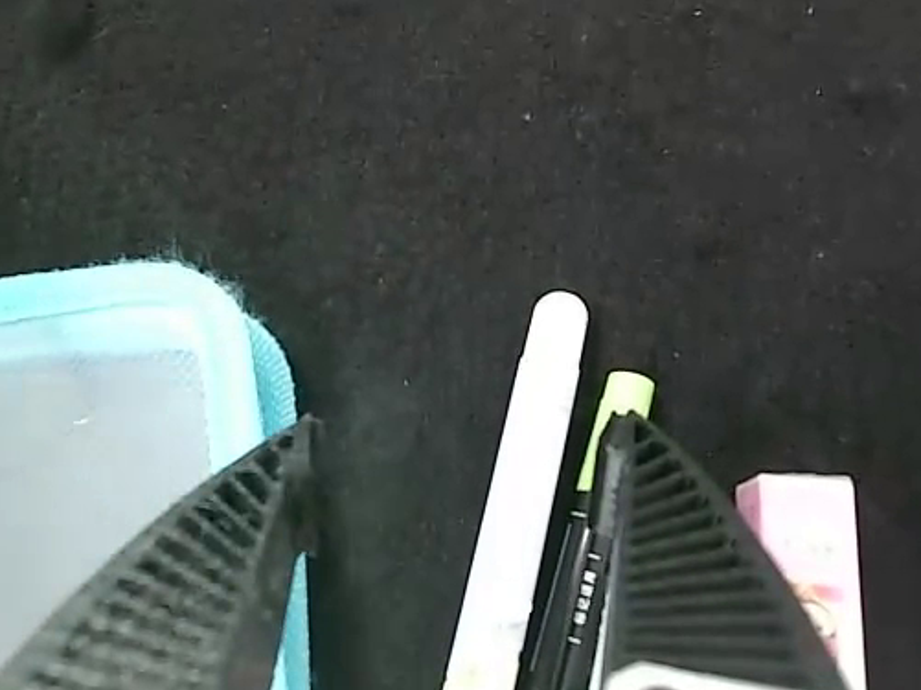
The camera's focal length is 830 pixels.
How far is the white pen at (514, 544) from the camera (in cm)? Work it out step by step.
True size: about 1.2 cm
Opposite edges: (478, 536), (543, 551)
Size in the image = sqrt((543 - 478)^2 + (551 - 536)^2) = 67 px
Distance from the camera = focal length * true size / size in the image = 830 * 1.2 / 67 = 14.9 cm
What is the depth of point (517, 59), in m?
0.202
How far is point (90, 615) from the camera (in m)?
0.088
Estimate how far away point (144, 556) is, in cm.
9.7
